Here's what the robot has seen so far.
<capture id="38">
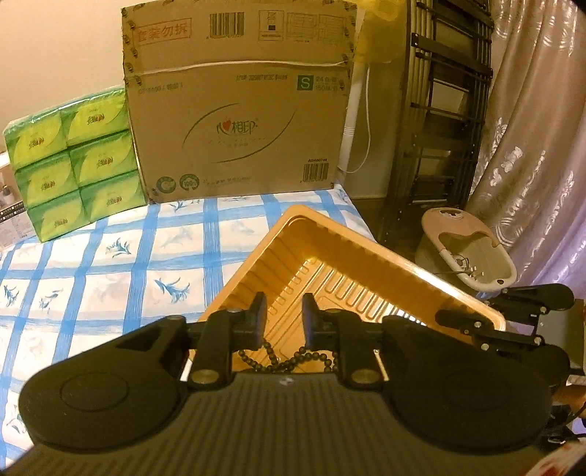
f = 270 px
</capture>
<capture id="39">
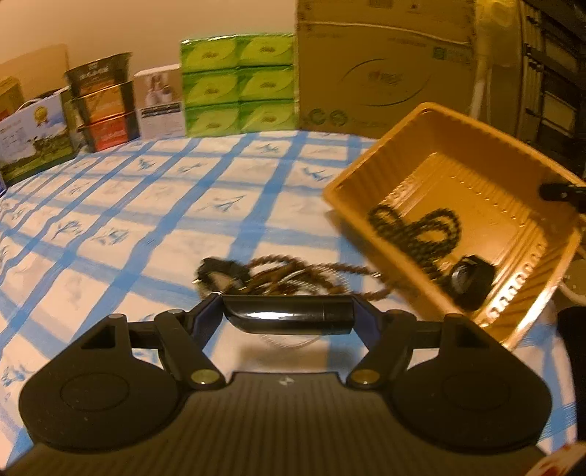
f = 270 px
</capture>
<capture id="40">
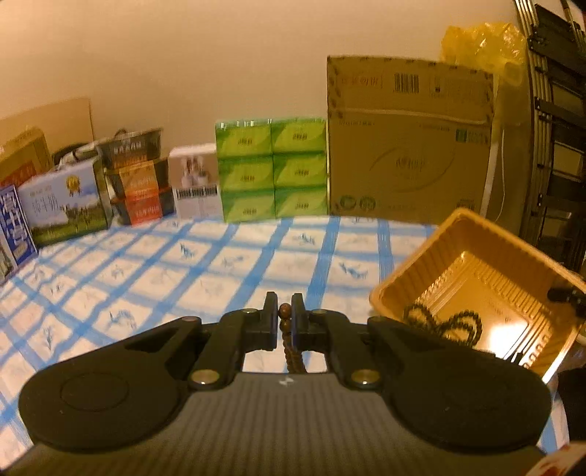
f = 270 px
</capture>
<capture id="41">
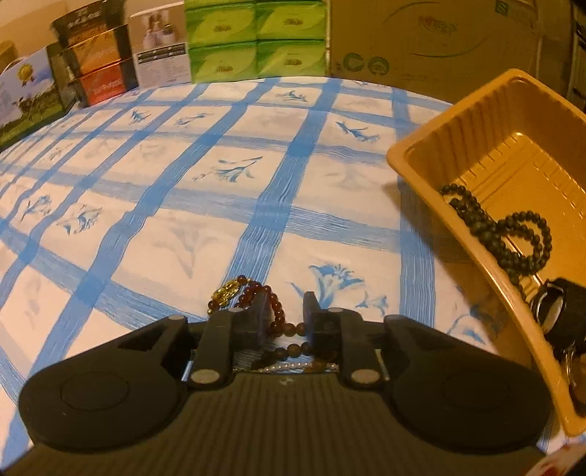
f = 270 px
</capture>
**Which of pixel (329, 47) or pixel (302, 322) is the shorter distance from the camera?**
pixel (302, 322)

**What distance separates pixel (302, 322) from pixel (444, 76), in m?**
0.506

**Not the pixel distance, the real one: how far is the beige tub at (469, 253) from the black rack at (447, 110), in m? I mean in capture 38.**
0.604

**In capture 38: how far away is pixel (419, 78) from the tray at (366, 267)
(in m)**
0.875

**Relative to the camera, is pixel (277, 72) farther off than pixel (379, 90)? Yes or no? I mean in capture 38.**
No

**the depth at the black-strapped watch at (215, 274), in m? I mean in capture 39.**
0.221

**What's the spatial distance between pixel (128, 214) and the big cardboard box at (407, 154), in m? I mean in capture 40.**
0.756

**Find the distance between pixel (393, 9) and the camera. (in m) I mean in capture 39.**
0.395

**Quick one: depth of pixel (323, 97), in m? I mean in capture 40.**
1.047

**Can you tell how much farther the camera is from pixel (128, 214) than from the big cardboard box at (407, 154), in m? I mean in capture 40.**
0.123

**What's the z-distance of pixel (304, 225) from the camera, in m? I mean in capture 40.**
0.664

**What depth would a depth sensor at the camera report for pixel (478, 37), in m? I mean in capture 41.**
0.299

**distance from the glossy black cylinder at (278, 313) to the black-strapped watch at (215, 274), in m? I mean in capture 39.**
0.103

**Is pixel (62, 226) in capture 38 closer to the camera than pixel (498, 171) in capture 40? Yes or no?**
Yes

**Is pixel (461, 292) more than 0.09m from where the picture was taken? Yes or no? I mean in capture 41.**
Yes

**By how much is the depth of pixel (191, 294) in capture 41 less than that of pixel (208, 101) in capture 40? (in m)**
1.014

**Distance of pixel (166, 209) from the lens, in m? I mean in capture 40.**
0.736

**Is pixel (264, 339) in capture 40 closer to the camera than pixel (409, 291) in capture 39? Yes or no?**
Yes

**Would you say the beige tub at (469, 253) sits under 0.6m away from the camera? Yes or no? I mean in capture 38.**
No

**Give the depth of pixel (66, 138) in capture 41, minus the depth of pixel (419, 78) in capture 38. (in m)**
-0.423

